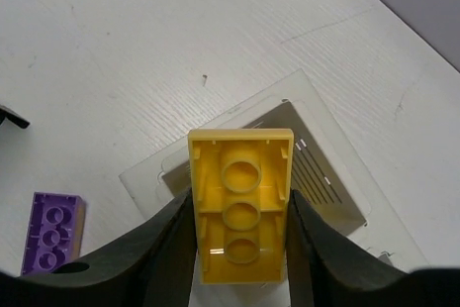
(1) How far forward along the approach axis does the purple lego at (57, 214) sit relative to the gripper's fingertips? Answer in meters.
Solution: Approximately 0.062 m
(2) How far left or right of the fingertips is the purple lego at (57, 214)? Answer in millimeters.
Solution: Left: 142 mm
